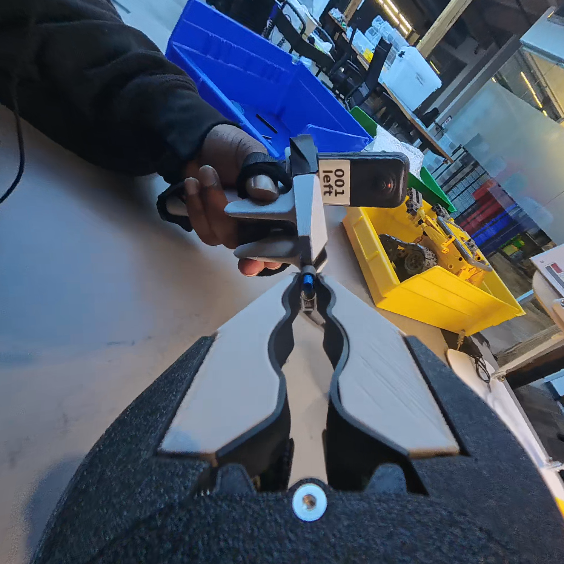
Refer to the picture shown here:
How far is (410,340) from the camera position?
0.089m

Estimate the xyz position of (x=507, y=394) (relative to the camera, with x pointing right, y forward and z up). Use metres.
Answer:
(0.389, 0.474, -0.195)

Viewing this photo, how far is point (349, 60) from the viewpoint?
4.151m

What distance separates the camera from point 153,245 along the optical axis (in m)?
0.265

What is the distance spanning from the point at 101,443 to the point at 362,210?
455 millimetres

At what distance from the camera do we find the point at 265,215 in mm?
182

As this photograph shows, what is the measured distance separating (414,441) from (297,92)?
70.1 centimetres

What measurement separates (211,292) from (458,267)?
33.8 cm

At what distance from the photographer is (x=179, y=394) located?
7.7 cm

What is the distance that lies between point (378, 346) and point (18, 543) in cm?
16.4

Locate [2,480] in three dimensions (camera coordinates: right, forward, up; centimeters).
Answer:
(-11.8, 13.6, -8.5)

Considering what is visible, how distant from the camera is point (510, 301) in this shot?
495mm

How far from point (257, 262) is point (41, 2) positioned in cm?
23.5

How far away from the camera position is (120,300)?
218 mm

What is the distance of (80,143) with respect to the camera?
28.1 cm

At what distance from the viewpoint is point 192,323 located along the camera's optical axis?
9.32 inches

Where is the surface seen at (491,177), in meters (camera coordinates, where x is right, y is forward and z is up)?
(3.261, 4.550, 1.611)
